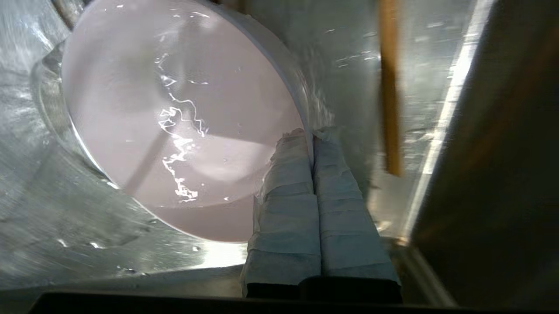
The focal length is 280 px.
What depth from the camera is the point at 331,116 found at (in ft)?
0.795

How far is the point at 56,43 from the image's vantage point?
0.186m

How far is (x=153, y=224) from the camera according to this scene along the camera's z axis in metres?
0.269

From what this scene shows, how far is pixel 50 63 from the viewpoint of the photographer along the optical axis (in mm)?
192

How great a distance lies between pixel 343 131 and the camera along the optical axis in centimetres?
25.1

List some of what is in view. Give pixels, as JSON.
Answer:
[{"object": "pink bowl", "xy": [174, 109]}]

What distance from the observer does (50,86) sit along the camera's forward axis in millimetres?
199

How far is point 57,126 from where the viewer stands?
0.215 metres
